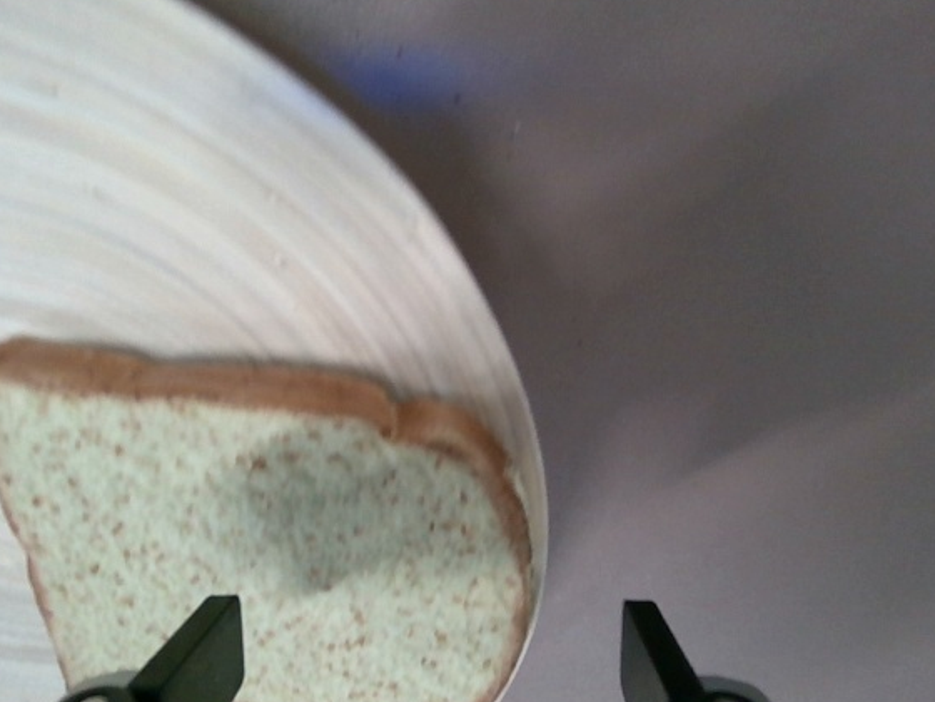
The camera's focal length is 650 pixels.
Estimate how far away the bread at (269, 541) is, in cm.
18.0
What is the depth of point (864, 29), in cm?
16.1
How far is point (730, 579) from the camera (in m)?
0.235
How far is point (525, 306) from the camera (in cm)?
18.5
